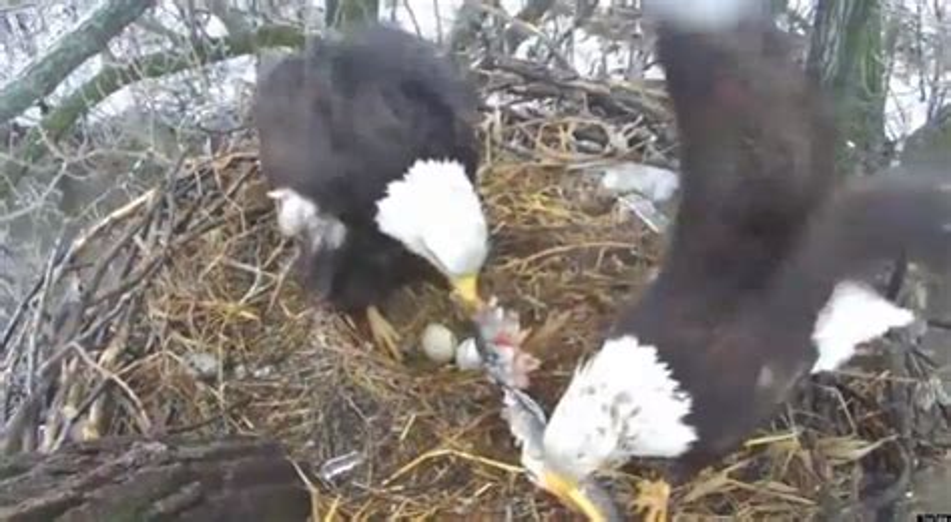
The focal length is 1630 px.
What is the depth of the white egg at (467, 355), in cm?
191.4
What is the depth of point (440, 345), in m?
1.997
